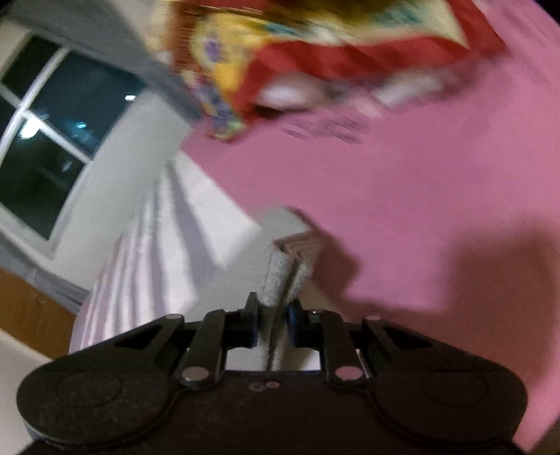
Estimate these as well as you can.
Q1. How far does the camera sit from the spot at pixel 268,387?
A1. 5.2 centimeters.

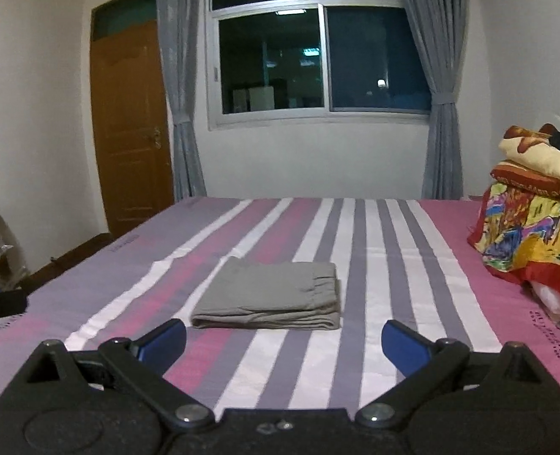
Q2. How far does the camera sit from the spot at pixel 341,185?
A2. 218.6 centimeters.

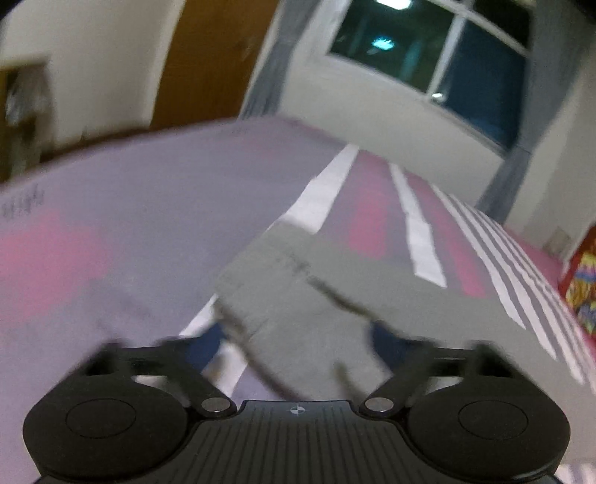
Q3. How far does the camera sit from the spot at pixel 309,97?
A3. 168.8 centimeters.

